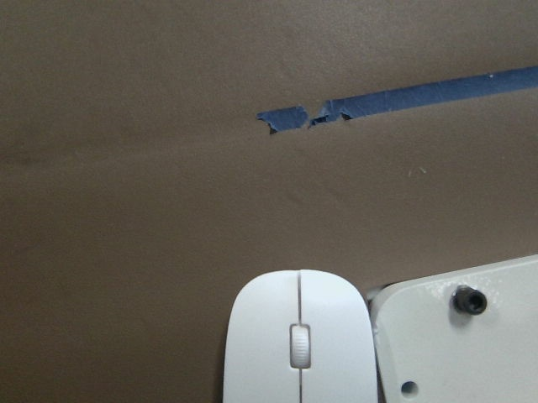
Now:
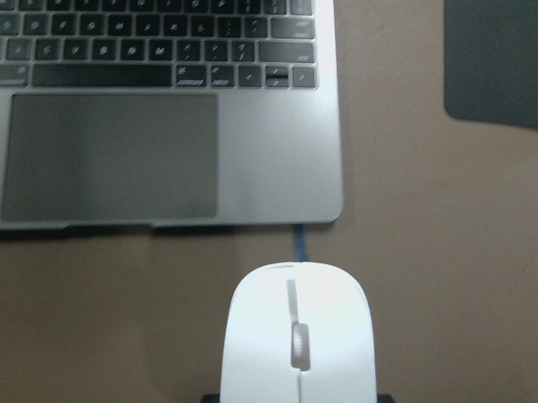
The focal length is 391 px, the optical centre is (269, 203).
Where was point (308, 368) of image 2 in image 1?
moved
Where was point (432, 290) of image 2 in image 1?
out of view
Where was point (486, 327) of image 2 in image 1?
out of view
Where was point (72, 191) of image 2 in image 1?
out of view
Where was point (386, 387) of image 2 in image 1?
out of view
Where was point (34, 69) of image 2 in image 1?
out of view
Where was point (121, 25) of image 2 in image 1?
out of view
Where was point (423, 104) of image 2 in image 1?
out of view
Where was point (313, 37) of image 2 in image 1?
out of view
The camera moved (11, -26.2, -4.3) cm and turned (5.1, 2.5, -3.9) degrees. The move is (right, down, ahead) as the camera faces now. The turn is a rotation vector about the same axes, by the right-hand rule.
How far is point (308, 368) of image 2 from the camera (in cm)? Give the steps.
In image 1: it moved, so can't triangulate
Estimated depth ≈ 13.9 cm
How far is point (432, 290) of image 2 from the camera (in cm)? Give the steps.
In image 1: out of view, so can't triangulate
Estimated depth ≈ 27.0 cm
